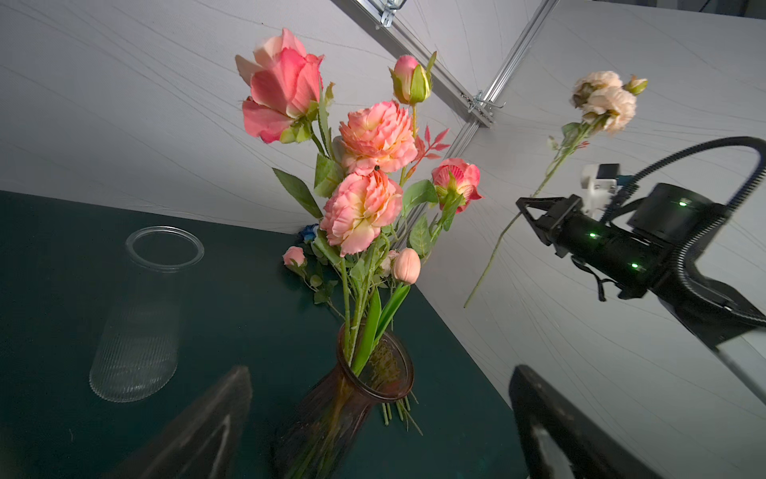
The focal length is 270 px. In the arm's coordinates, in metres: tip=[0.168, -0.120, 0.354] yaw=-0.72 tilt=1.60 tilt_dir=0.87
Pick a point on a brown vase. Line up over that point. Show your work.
Brown vase: at (315, 440)
Spot straight below the gripper: below the image
Error right in the image ≈ 0.065 m
Error up in the image ≈ 0.125 m
Image right, in the arm's axes = (cos(yaw), sin(yaw)) = (cos(-0.72), sin(-0.72)) = (0.752, -0.659)
Image up, in the arm's axes = (-sin(yaw), cos(yaw)) = (0.659, 0.752)
Move = error right · image right + error up · image up = 0.065 · (0.752, -0.659) + 0.125 · (0.659, 0.752) = (0.131, 0.051) m
Target = tip + move = (0.168, -0.120) + (0.131, 0.051) = (0.299, -0.069) m
Length of the move = √(0.131² + 0.051²) = 0.141 m
Already lined up (within 0.02 m)? 0.141 ≥ 0.02, so no
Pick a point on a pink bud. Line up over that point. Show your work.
Pink bud: at (408, 262)
Spot straight below the gripper: below the image
Error right in the image ≈ 0.075 m
Error up in the image ≈ 0.216 m
Image right, in the arm's axes = (cos(yaw), sin(yaw)) = (cos(-0.72), sin(-0.72)) = (0.752, -0.659)
Image up, in the arm's axes = (-sin(yaw), cos(yaw)) = (0.659, 0.752)
Move = error right · image right + error up · image up = 0.075 · (0.752, -0.659) + 0.216 · (0.659, 0.752) = (0.199, 0.113) m
Target = tip + move = (0.168, -0.120) + (0.199, 0.113) = (0.367, -0.007) m
Length of the move = √(0.199² + 0.113²) = 0.229 m
Already lined up (within 0.02 m)? 0.229 ≥ 0.02, so no
